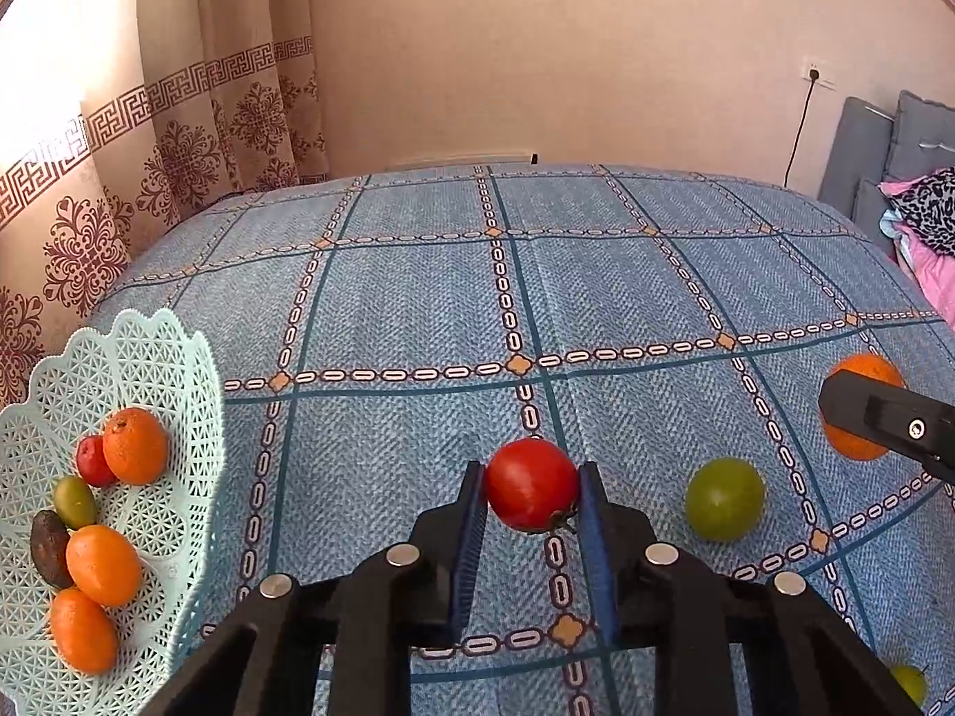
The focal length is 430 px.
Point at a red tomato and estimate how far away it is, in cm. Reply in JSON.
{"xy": [531, 482], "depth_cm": 11.2}
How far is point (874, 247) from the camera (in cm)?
35.5
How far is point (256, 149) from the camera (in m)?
0.592
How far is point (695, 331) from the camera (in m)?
0.244
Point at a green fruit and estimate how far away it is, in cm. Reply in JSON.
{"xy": [726, 491], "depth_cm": 14.5}
